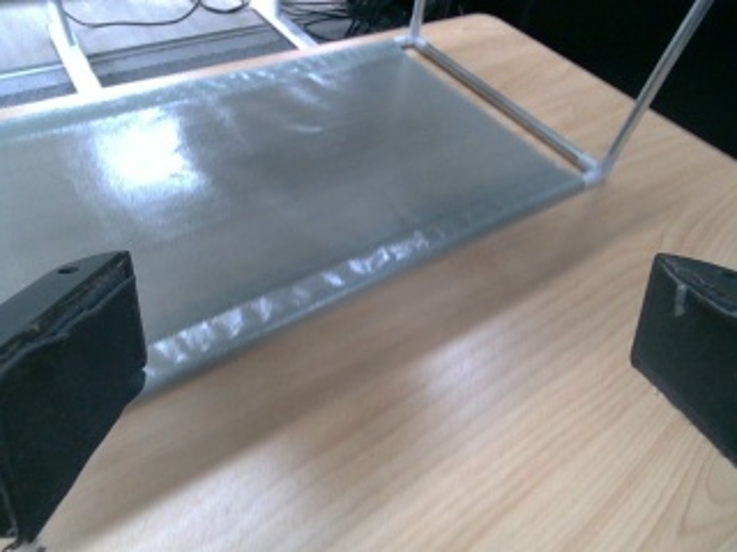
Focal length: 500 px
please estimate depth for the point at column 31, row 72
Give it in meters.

0.415

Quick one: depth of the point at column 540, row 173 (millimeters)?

424

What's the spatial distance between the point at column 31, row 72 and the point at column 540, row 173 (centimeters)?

44.0

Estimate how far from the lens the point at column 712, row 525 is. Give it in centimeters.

25.6

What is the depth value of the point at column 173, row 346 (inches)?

10.8

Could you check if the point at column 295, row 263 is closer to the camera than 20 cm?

No

